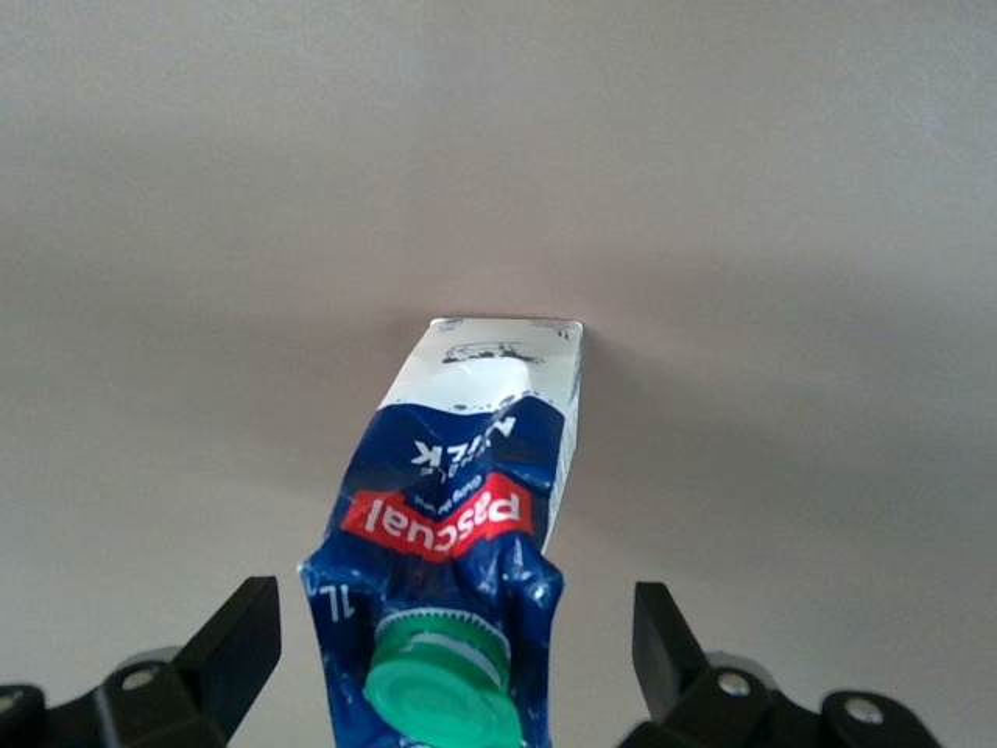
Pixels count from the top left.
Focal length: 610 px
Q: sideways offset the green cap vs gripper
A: Left by 0.2 centimetres.
